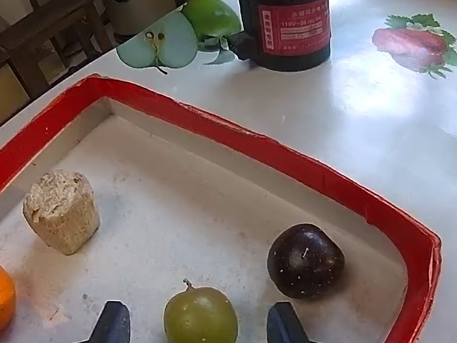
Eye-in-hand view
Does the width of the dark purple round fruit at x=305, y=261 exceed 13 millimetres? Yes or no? Yes.
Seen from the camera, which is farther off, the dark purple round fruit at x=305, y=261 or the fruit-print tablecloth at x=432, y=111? The fruit-print tablecloth.
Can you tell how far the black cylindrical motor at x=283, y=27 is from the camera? 19.8 centimetres.
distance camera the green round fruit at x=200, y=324 12.2 centimetres.
